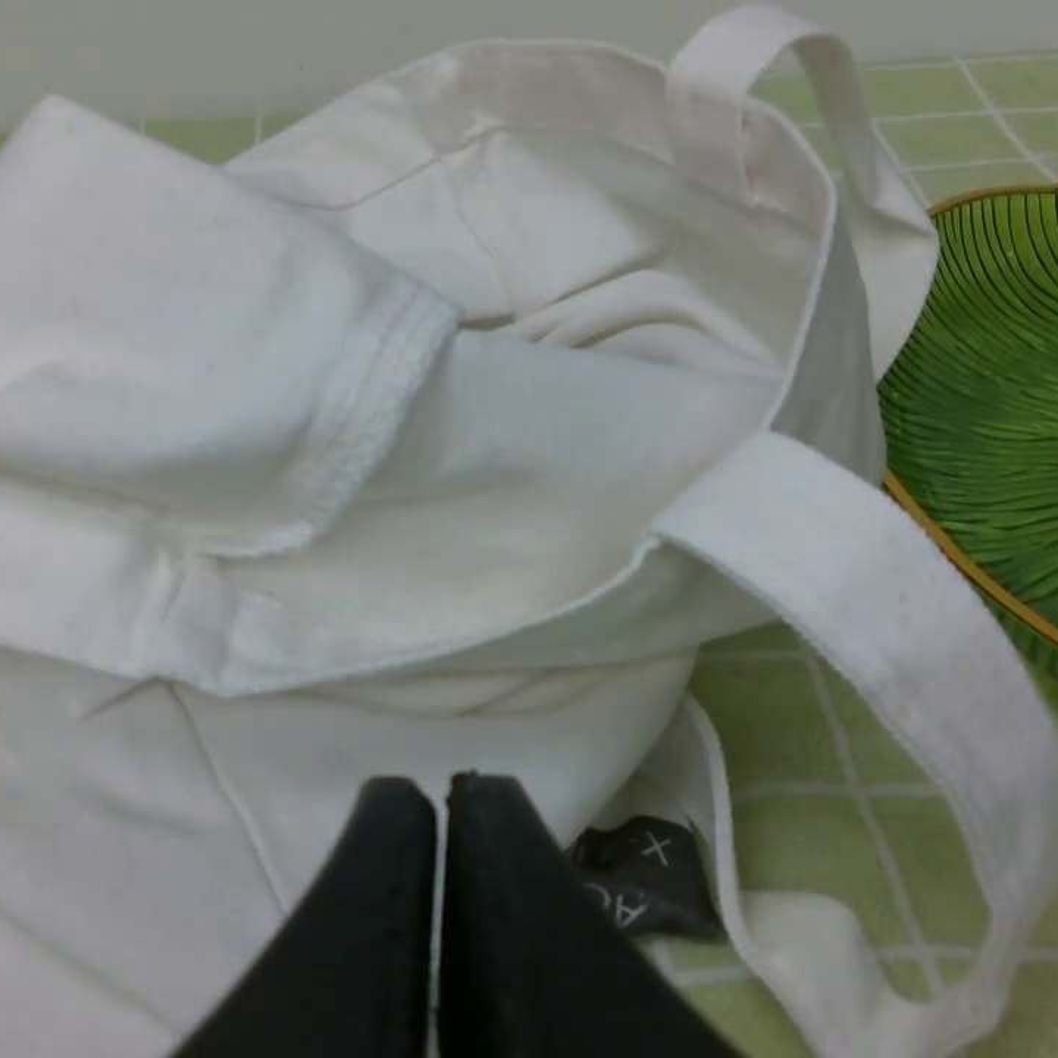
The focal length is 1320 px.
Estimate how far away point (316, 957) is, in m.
0.084
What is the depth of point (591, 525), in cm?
20.9
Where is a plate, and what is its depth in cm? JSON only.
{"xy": [1023, 366], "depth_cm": 37.6}
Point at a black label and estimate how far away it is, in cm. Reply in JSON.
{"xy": [639, 883], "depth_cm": 25.0}
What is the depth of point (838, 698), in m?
0.289
